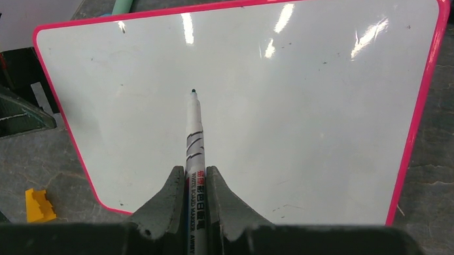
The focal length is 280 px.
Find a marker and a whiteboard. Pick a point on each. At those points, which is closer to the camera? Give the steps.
Marker: at (196, 214), depth ≈ 10.6 cm
Whiteboard: at (306, 65), depth ≈ 24.8 cm
Compare the depths: 10.6 < 24.8
Closer: marker
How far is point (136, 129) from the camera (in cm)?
36.3
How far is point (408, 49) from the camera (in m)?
0.215
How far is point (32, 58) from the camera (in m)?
0.389
